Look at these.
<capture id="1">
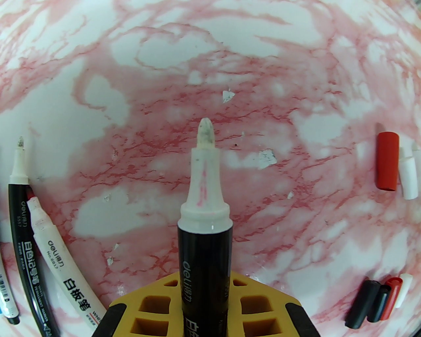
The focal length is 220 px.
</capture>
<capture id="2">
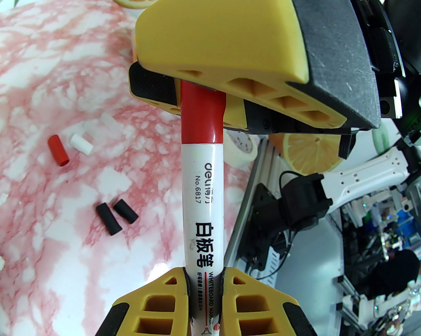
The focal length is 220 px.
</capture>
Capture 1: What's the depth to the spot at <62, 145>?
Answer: Roughly 0.100 meters from the viewpoint.
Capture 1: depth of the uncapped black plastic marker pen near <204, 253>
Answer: About 0.052 meters from the camera.
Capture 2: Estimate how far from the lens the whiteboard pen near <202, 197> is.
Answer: Approximately 0.075 meters.
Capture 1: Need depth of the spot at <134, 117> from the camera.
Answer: About 0.104 meters from the camera.
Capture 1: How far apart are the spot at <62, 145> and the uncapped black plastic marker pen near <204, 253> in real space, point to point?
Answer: Around 0.097 meters, point to point.
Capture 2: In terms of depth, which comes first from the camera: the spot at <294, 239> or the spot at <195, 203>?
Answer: I'd say the spot at <195, 203>.
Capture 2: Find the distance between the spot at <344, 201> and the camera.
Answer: That's 0.306 meters.
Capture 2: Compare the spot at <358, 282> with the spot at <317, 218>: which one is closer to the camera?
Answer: I'd say the spot at <317, 218>.
